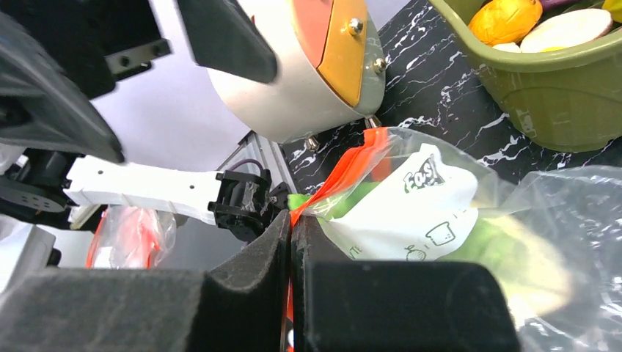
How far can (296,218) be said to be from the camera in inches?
5.35

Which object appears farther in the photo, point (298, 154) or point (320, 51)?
point (298, 154)

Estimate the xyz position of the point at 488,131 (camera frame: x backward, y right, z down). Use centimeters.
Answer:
(-39.5, 22.2, -6.0)

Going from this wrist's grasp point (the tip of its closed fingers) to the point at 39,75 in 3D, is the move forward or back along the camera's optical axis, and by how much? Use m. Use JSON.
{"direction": "back", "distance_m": 0.036}

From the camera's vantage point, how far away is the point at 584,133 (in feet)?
0.943

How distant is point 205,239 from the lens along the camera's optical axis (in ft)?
2.280

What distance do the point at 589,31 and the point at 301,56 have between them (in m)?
0.292

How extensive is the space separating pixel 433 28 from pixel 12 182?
2.137 ft

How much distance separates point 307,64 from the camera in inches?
14.75

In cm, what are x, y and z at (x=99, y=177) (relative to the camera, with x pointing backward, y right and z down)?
(-41.5, -27.9, -0.2)

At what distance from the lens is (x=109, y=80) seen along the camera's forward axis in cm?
16.8

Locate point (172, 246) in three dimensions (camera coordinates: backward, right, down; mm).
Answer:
(-770, -339, 162)

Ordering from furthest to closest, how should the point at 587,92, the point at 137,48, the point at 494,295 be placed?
the point at 587,92 > the point at 137,48 > the point at 494,295

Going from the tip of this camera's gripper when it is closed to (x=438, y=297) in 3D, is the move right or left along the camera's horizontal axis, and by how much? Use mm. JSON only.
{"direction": "right", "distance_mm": 21}

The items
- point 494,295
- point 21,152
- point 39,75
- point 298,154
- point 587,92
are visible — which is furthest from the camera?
point 298,154

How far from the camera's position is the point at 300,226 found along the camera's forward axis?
4.84 inches

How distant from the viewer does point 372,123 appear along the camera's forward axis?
0.498 m

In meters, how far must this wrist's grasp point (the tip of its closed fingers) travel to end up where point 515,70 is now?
0.205

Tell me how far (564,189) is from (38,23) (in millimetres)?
427

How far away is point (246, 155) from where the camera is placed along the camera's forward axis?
29.35 inches

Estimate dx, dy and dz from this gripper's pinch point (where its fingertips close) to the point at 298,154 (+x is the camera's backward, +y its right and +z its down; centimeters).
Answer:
(-47.0, -1.6, -6.6)

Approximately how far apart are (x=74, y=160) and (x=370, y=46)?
0.454 meters

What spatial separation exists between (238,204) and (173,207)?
9.1 cm

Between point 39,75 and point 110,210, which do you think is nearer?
point 39,75

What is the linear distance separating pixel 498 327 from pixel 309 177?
53.9 cm

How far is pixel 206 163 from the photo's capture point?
31.01 inches
